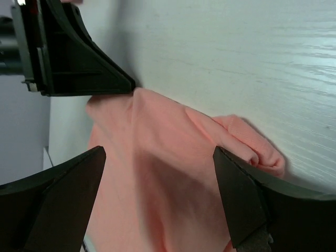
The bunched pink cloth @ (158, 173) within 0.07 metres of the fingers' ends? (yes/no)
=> Yes.
